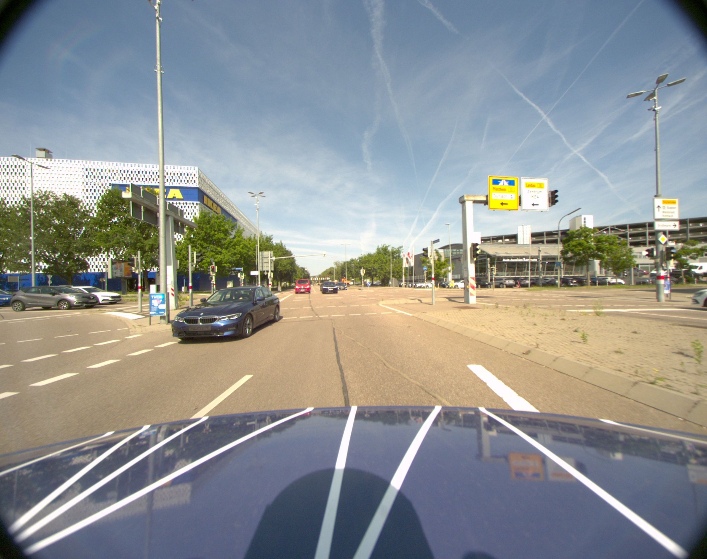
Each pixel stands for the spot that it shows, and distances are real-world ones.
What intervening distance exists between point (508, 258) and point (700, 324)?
171 ft

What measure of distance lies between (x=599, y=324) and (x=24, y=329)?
66.4 feet

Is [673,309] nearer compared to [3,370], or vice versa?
[3,370]

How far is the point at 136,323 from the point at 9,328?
4.62 metres

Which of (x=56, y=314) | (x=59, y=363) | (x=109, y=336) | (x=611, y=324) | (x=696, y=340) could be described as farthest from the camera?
(x=56, y=314)

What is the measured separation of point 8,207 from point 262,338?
68.5m

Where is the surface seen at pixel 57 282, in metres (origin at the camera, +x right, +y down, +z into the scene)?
(-64.21, 0.01, 53.54)

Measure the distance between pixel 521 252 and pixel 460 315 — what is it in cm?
5626

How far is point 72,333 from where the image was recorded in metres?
9.17

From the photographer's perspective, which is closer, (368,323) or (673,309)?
(368,323)

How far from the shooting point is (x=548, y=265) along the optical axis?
64.4 m

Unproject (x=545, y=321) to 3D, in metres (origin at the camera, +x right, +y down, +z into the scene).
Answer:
(5.76, 1.19, 7.52)

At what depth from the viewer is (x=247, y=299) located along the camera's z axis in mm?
8303

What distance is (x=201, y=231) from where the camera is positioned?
143 feet

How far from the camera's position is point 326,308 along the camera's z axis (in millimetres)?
14711

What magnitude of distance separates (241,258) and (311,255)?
18.2 meters

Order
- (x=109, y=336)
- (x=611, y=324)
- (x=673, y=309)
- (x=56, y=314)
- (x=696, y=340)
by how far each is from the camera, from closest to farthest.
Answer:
(x=696, y=340) < (x=611, y=324) < (x=109, y=336) < (x=673, y=309) < (x=56, y=314)

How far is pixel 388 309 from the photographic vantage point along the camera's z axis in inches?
521

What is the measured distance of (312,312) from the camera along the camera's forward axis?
13.1m

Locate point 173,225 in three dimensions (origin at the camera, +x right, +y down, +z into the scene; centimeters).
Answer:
(-1131, -352, 1550)

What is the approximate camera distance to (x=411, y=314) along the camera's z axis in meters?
11.2

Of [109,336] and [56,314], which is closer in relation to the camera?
[109,336]

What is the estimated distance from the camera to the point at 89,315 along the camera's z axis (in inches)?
545
